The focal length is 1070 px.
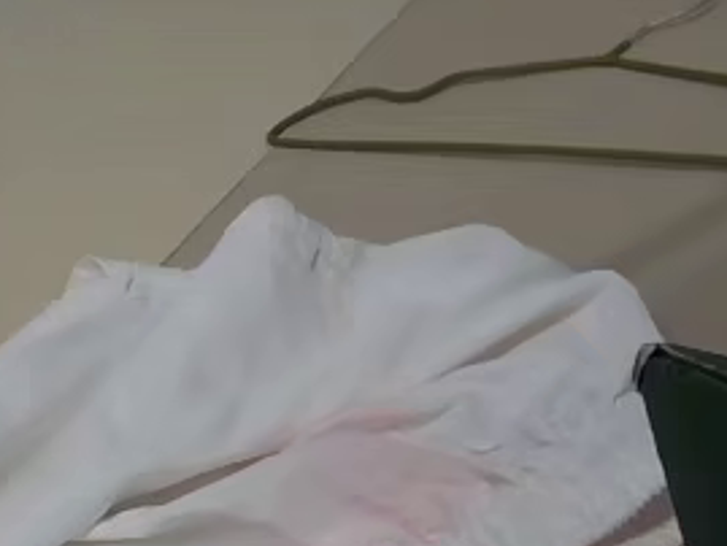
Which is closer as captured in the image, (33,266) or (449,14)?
(33,266)

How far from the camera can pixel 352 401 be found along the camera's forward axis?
323mm

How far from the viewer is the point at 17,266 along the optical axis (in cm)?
46.7

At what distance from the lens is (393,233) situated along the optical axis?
42.9 centimetres

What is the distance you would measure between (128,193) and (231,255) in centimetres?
13.4

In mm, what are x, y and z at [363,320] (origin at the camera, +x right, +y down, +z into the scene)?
(-1, 16, 350)

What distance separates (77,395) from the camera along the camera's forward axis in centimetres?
34.3

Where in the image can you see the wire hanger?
[614, 120]

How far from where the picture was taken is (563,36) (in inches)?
21.91

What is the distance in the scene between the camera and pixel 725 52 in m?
0.51

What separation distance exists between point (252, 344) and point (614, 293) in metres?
0.11

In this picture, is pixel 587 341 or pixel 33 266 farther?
pixel 33 266

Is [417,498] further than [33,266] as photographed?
No

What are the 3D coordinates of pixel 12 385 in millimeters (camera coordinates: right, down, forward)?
(-124, 39, 360)

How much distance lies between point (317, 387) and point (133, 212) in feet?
0.64

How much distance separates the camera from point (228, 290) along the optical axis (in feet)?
1.24

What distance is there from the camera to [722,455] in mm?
96

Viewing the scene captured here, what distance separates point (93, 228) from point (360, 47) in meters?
0.20
